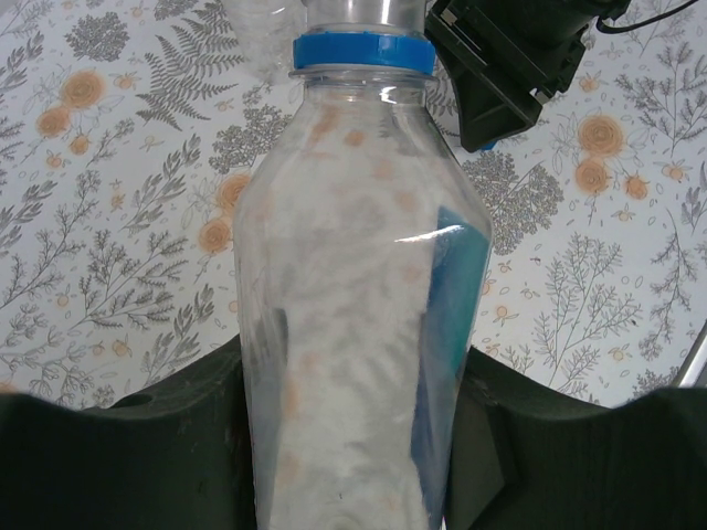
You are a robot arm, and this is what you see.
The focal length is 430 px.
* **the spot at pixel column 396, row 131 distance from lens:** 3.3 in
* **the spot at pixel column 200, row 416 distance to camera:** 2.7 in
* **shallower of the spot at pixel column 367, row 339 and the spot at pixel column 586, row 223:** The spot at pixel column 367, row 339
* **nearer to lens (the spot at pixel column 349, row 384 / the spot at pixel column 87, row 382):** The spot at pixel column 349, row 384
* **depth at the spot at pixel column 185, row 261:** 14.6 in
